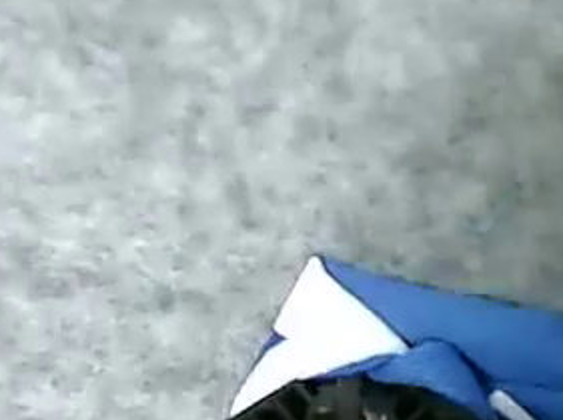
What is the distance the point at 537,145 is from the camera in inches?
4.03

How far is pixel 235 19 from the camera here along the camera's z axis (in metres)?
0.10

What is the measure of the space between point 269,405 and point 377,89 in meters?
0.04

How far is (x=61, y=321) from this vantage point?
0.407 ft

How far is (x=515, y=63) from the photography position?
9.8cm

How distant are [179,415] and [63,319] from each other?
2.1 cm

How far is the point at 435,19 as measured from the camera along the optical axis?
0.318 ft

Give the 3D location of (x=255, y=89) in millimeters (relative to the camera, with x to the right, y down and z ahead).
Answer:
(-3, -14, 104)

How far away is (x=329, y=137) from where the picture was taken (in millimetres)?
106

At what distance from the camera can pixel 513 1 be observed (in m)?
0.10

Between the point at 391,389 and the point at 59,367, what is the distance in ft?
0.15

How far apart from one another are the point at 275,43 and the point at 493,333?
0.05 m

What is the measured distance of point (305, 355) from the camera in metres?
0.12

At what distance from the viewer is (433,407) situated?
0.366ft

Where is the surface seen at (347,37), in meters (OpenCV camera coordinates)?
(0.007, -0.019, 0.100)

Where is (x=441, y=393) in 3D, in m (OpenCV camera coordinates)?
(0.020, 0.024, 0.115)
